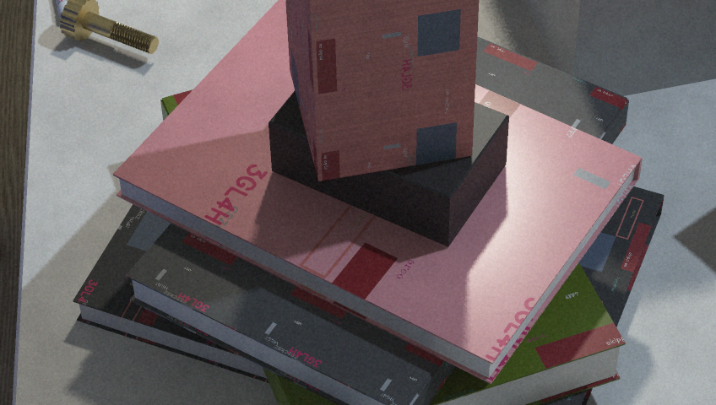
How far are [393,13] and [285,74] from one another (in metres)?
0.165

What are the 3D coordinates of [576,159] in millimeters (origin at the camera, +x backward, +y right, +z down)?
(-886, 99, -19)

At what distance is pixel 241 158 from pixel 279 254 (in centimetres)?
6.0

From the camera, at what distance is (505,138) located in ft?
2.845

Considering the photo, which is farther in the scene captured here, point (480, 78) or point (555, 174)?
point (480, 78)

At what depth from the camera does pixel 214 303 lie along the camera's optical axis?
2.806 ft

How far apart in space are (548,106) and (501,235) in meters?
0.097

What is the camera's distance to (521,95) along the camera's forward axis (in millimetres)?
934

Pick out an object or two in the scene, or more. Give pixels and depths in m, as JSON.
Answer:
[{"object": "book", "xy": [365, 251], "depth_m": 0.854}]

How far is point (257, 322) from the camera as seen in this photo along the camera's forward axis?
2.783 feet

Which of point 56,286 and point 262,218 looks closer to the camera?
point 262,218

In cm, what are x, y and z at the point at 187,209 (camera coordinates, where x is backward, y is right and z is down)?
(-87.0, -7.6, 0.3)

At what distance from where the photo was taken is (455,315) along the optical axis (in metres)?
0.830

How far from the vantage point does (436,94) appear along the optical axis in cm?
80.8

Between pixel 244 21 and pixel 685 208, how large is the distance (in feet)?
0.860

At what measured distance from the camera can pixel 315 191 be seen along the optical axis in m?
0.876

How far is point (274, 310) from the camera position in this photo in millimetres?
852

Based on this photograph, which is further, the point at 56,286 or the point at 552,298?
the point at 56,286
